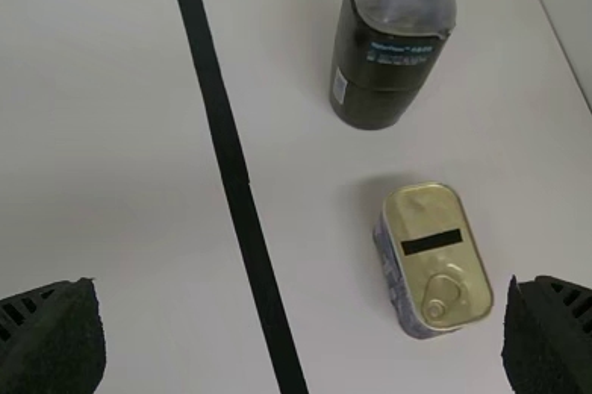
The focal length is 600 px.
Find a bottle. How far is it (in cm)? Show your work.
Pixel: (397, 18)
Edge pixels: (343, 7), (451, 29)
Apparent size = sqrt((451 - 343)^2 + (29 - 7)^2) = 110 px
Physical size: about 6.9 cm
Depth = focal length * physical size / apparent size = 600 * 6.9 / 110 = 37.6 cm
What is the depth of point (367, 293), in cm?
42.7
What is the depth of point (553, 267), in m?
0.459
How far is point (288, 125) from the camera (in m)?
0.459
